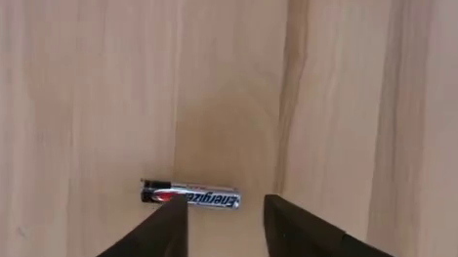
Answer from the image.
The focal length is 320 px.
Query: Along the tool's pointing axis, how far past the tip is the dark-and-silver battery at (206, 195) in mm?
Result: 27
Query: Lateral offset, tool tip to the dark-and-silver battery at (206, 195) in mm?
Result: 9 to the left
